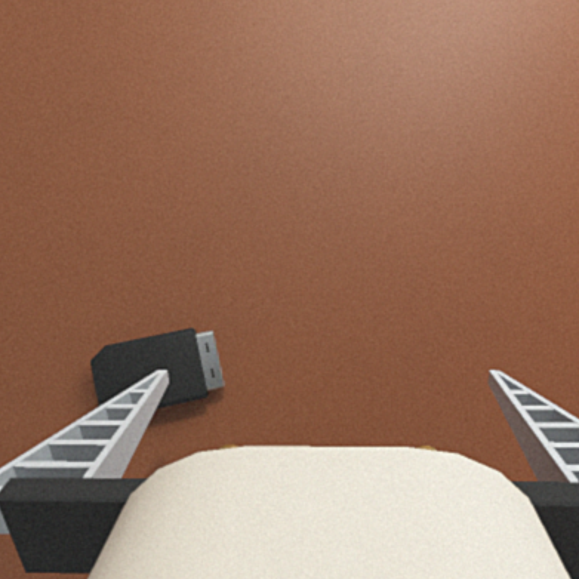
> In the actual world, the plug at <154, 353> is how far from the spot at pixel <49, 99>?
Just about 10.5 cm.
> the spot at pixel <575, 5> or the plug at <154, 353> nearer to camera
Should be the plug at <154, 353>.
> distance from camera to the spot at pixel <193, 415>?
Around 17.6 cm.
> Distance of the spot at pixel <329, 14> from the lens?
About 20.0 cm from the camera.
> Work out how far the spot at pixel <563, 181> is from the camera's viewpoint.
19.9 cm from the camera.
> At what distance from the camera does the spot at pixel <49, 99> appear?
Somewhere near 18.7 cm.
> Please report the distance between the lens and the spot at pixel <175, 148>.
Around 18.8 cm.
> Give me the depth of the spot at pixel <317, 381>.
About 18.1 cm from the camera.
